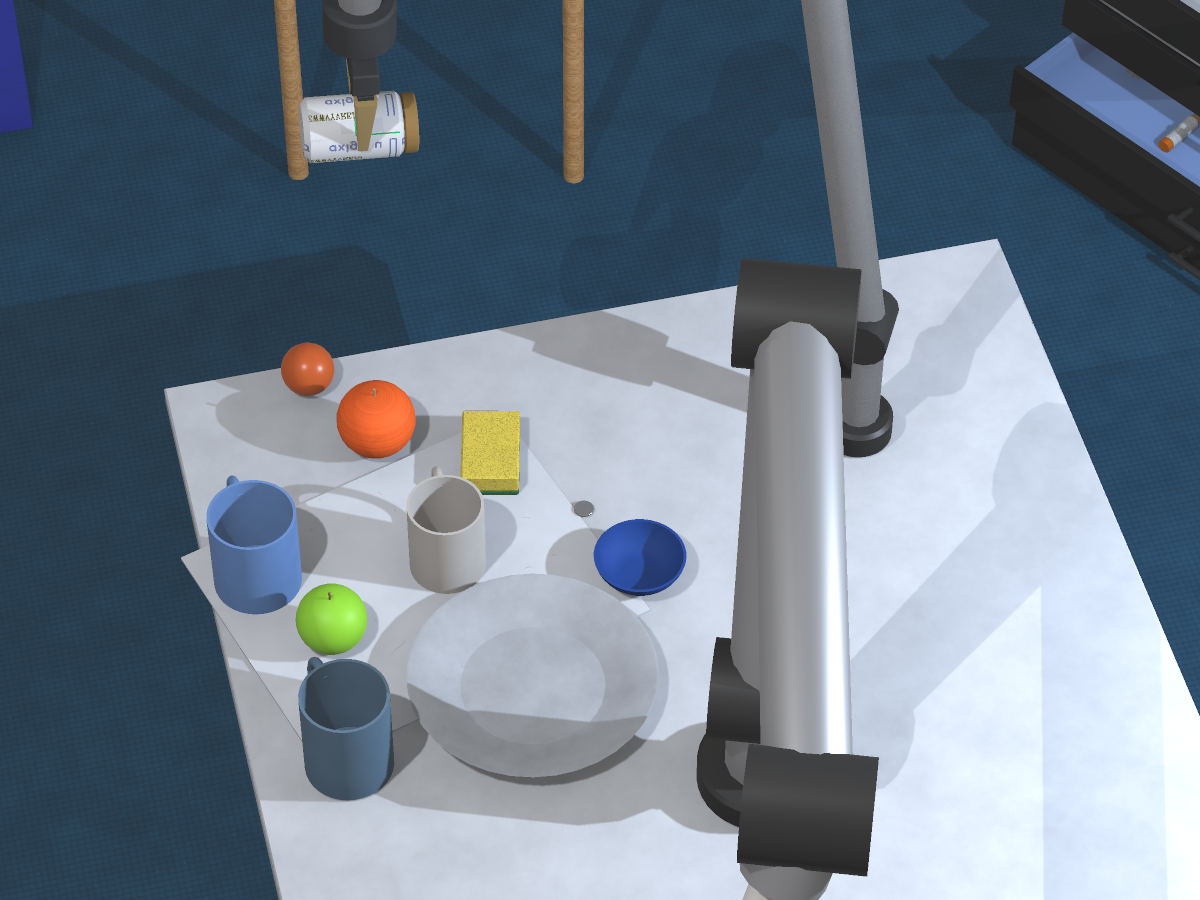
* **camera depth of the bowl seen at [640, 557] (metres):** 3.96
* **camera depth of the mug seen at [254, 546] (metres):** 3.97
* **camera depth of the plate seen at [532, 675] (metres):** 3.87
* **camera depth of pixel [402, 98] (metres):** 3.92
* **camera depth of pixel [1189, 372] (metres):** 5.10
